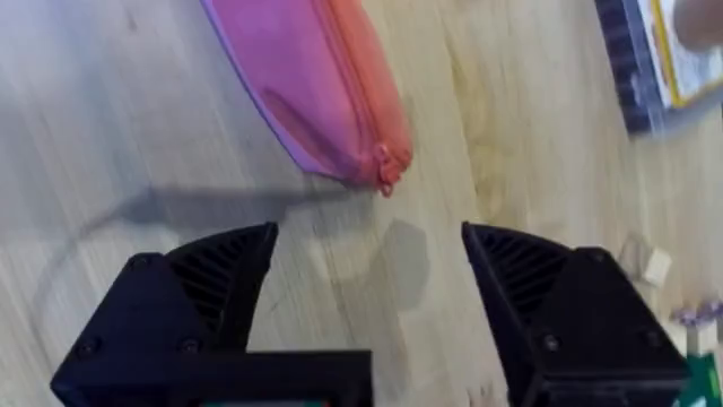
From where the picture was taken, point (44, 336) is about 25.3 cm away.
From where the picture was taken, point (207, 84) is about 26.8 cm away.
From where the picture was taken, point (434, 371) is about 34.8 cm away.
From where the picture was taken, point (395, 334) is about 33.2 cm away.
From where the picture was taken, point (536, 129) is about 35.7 cm away.
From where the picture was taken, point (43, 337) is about 25.3 cm away.
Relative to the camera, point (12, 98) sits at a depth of 23.5 cm.
